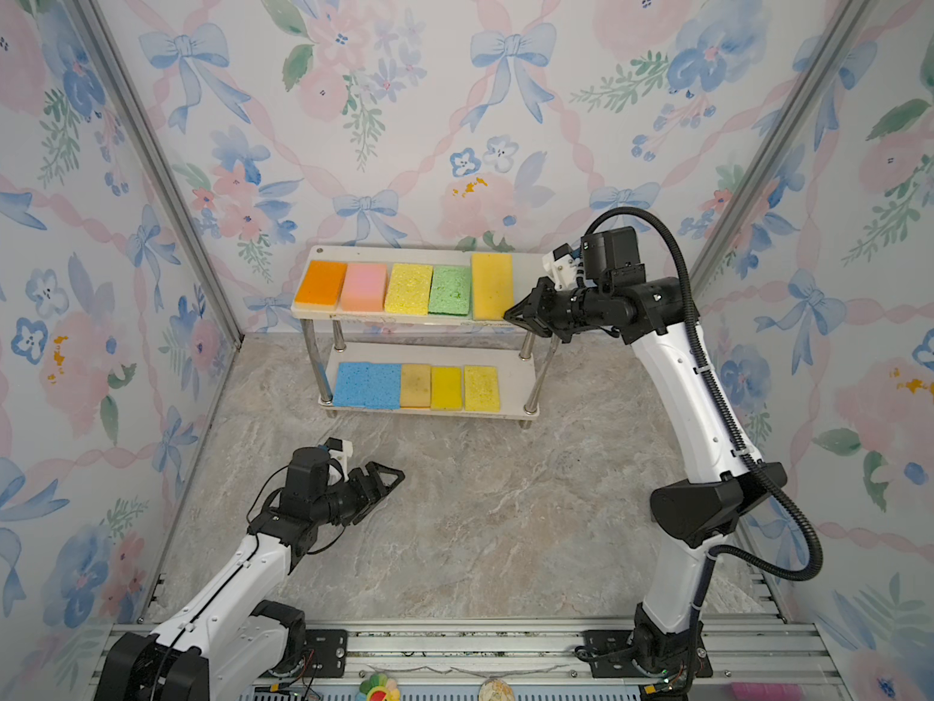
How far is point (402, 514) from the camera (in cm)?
91.5
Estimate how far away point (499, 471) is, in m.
0.979
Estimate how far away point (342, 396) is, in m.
1.006
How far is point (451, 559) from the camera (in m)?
0.860
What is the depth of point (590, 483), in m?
0.964
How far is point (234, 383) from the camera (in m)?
1.135
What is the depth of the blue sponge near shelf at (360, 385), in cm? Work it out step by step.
Real size ≈ 11.7 cm
Endpoints: (334, 385), (385, 385)
Apparent size = 385 − 334 = 51 px
Focal length ≈ 450 px
Depth = focal length × real size ÷ apparent size = 450 × 11.7 ÷ 51 = 103.2 cm
